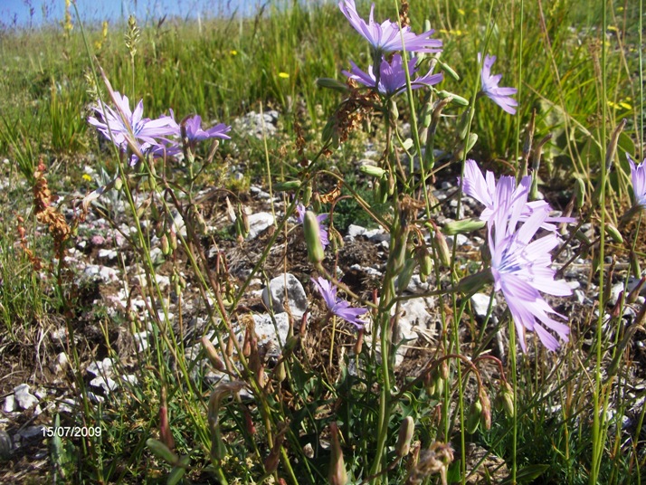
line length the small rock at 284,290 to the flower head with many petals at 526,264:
22.7 cm
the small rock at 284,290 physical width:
2.5 cm
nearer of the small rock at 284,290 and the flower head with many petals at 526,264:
the flower head with many petals
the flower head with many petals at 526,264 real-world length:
5.0 cm
